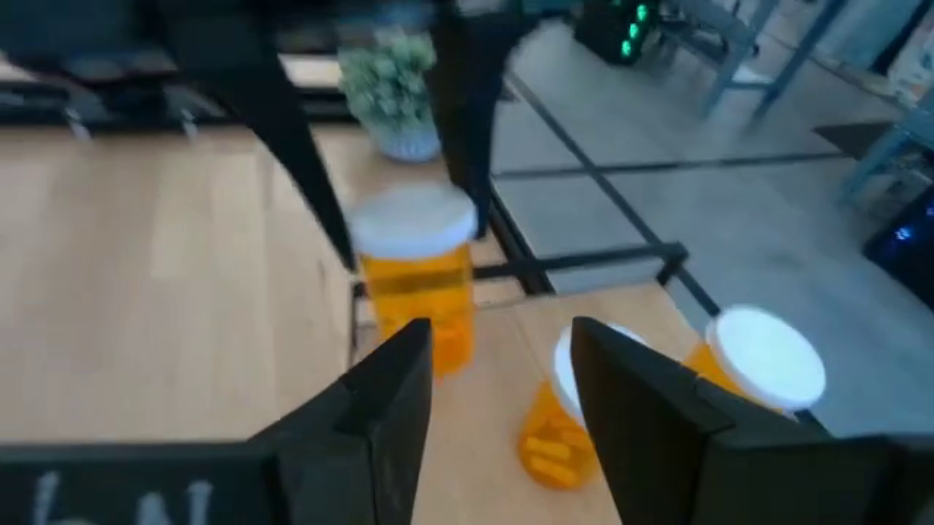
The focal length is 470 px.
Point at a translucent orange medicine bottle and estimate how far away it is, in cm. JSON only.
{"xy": [413, 225], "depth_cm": 16.7}
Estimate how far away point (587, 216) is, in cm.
198.4
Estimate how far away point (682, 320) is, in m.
0.29
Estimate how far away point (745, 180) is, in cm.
250.1
